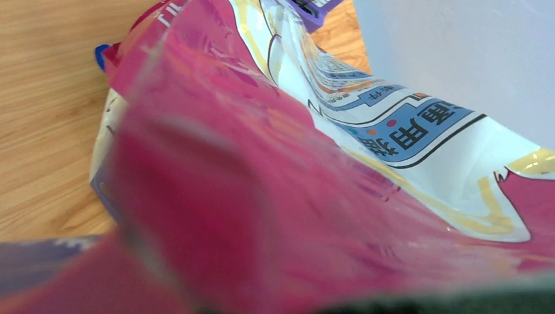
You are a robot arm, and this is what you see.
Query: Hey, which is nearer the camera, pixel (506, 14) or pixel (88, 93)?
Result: Pixel (88, 93), I think.
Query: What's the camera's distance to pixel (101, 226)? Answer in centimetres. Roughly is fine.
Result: Its depth is about 25 centimeters.
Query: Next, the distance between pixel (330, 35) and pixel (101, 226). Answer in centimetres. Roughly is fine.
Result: Approximately 43 centimeters.
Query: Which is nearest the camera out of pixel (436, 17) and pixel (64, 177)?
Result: Pixel (64, 177), by the look of it.
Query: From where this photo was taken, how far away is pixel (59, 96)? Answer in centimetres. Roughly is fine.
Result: Around 23 centimeters.
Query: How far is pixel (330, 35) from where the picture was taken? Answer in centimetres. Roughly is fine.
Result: 48 centimeters.
